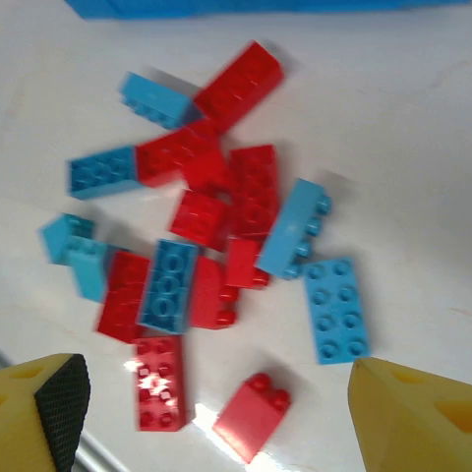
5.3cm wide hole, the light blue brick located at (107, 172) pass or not Yes
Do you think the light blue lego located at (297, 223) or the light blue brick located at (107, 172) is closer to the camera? light blue lego
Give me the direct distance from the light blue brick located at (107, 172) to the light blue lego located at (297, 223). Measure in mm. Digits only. 164
